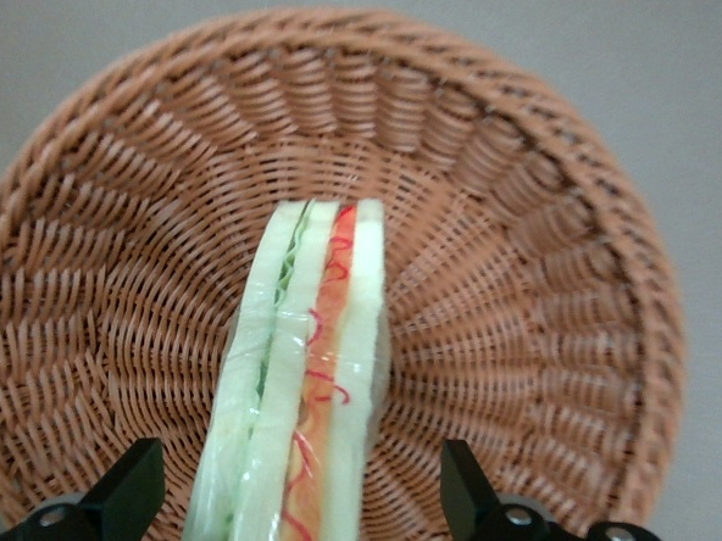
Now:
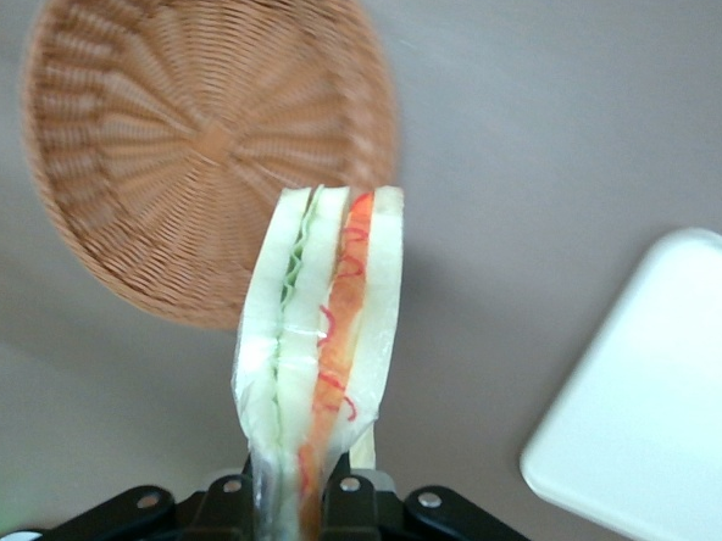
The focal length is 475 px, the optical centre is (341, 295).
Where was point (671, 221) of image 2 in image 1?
out of view
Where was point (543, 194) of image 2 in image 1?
out of view
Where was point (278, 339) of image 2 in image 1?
moved
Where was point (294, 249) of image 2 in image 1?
moved
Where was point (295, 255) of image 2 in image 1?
moved
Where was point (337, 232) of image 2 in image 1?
moved
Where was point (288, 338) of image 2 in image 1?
moved
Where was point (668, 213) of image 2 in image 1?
out of view
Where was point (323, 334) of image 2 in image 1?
moved
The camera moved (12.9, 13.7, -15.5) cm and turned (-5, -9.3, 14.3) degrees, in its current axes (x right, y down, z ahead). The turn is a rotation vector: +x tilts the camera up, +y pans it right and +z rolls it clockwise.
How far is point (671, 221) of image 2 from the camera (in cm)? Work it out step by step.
Same point in image 1: out of view, so can't triangulate
Depth by eye ≈ 36.7 cm
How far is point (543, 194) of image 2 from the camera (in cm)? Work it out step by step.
Same point in image 1: out of view, so can't triangulate
Depth by eye ≈ 37.5 cm
